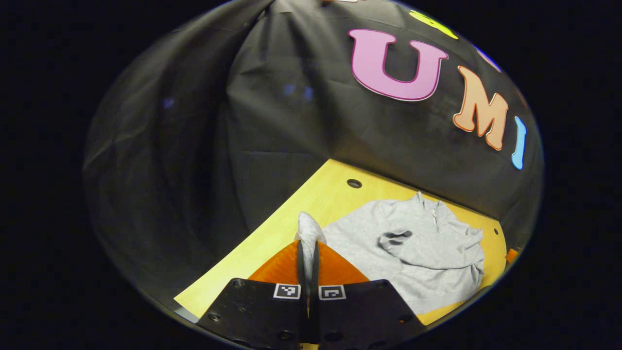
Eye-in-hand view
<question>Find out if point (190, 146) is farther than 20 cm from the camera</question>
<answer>yes</answer>
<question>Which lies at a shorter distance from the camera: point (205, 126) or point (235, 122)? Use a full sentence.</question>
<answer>Of the two, point (205, 126) and point (235, 122), the one nearest the camera is point (205, 126).</answer>
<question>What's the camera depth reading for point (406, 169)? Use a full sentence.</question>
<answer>Along the camera's viewing axis, point (406, 169) is 52.4 cm out.</answer>
